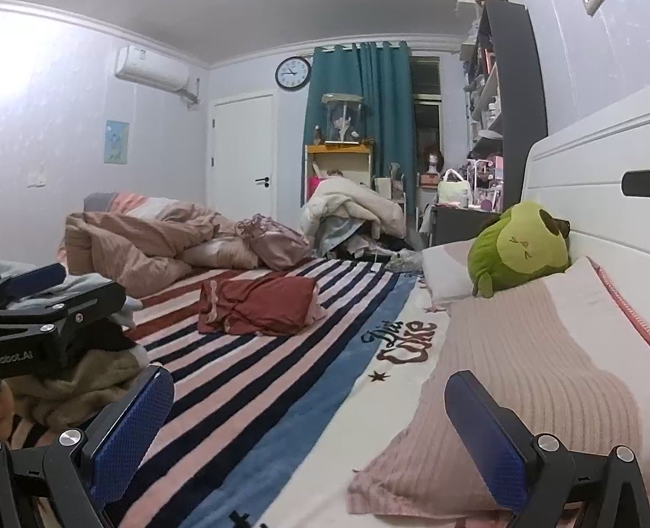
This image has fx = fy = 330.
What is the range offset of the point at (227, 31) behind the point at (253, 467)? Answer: Around 2.357 m.
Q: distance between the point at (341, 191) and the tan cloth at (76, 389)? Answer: Around 1.883 m.
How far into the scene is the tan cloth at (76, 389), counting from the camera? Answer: Around 0.320 m.
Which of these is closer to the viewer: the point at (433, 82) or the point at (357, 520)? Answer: The point at (357, 520).
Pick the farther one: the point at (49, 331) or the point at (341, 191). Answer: The point at (341, 191).
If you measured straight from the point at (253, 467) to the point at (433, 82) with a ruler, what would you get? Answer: Around 3.450 m.
